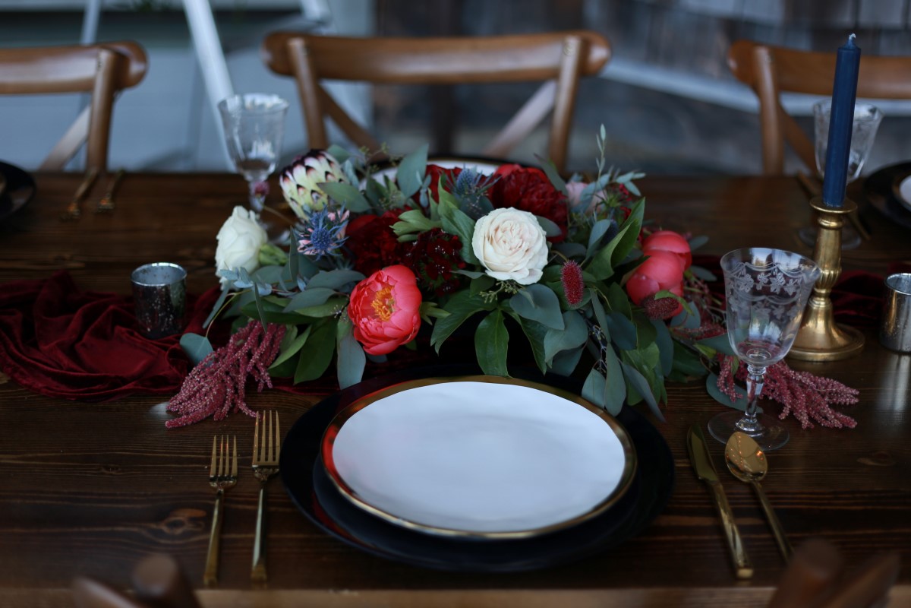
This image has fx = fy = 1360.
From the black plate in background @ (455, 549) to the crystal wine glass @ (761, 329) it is 35.4 cm.
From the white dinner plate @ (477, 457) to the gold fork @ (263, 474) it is 18.7 cm.
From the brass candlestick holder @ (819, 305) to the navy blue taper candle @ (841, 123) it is 20.3 cm.
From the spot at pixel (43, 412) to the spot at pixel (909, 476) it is 79.9 cm.
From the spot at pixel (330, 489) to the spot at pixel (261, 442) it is 13.1 cm.
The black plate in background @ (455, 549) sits 106.6 cm from the camera.
